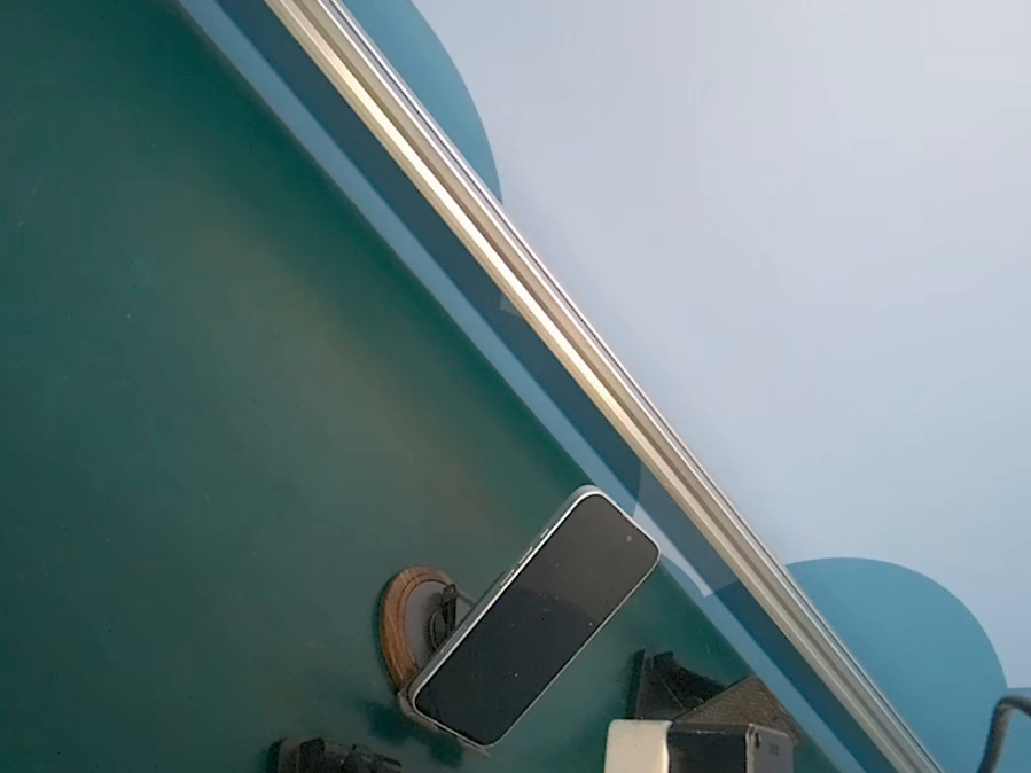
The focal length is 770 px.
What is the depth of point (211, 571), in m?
0.362
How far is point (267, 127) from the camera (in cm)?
54.1
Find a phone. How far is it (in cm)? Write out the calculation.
Position in the image: (561, 593)
Edge pixels: (440, 729), (627, 515)
Size in the image = sqrt((627 - 440)^2 + (729 - 515)^2) = 284 px
Physical size: about 14.4 cm
Depth = focal length * physical size / size in the image = 770 * 14.4 / 284 = 39.0 cm
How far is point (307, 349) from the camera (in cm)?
47.5
